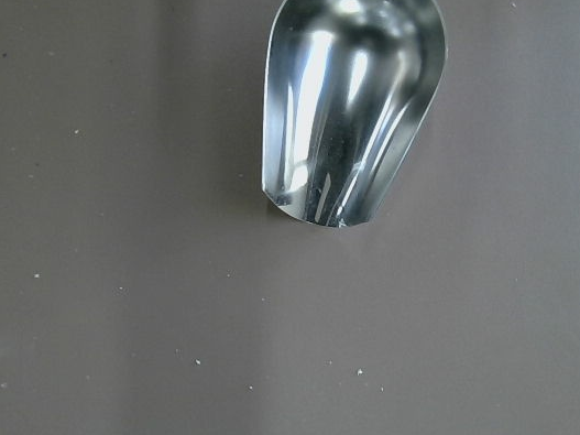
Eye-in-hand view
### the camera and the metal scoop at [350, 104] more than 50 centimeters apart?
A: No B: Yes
A

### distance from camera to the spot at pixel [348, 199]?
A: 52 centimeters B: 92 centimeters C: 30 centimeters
C

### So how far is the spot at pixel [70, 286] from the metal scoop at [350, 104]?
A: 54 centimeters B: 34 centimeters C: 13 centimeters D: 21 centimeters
D

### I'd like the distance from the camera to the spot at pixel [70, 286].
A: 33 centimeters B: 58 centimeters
A

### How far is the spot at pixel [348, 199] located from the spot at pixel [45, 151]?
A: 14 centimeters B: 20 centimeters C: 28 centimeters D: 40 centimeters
B

